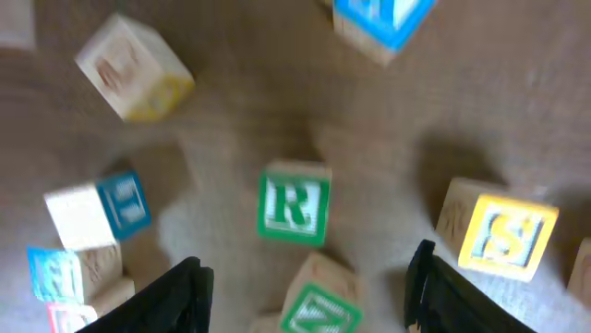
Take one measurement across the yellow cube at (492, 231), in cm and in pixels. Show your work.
Real span ~ 3.3 cm
Opposite edges: (480, 270), (506, 192)
Apparent span = sqrt((506 - 480)**2 + (270 - 192)**2) = 82 px
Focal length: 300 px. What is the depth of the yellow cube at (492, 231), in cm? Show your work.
Depth = focal length * real span / apparent span = 300 * 3.3 / 82 = 12.1 cm
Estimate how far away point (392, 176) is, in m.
0.150
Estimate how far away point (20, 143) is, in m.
0.178
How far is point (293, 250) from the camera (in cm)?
16.5
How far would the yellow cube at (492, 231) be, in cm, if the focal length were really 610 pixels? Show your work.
Depth = focal length * real span / apparent span = 610 * 3.3 / 82 = 24.5 cm
